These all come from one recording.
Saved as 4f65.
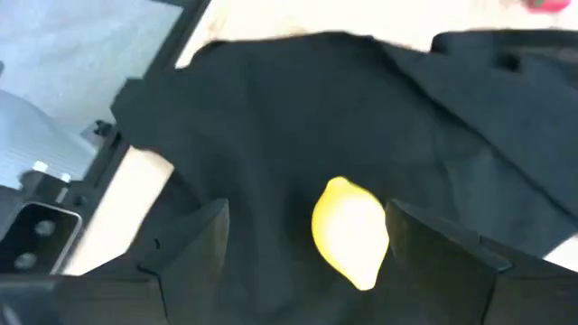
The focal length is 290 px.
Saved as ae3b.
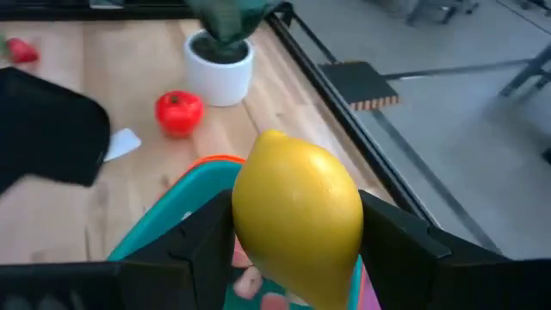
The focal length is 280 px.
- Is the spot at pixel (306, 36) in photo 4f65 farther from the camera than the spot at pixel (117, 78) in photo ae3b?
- No.
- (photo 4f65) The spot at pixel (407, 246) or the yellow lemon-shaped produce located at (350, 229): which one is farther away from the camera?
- The yellow lemon-shaped produce located at (350, 229).
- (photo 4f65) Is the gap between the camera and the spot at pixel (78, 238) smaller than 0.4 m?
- Yes.
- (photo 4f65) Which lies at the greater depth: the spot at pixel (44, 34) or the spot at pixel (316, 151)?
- The spot at pixel (44, 34).
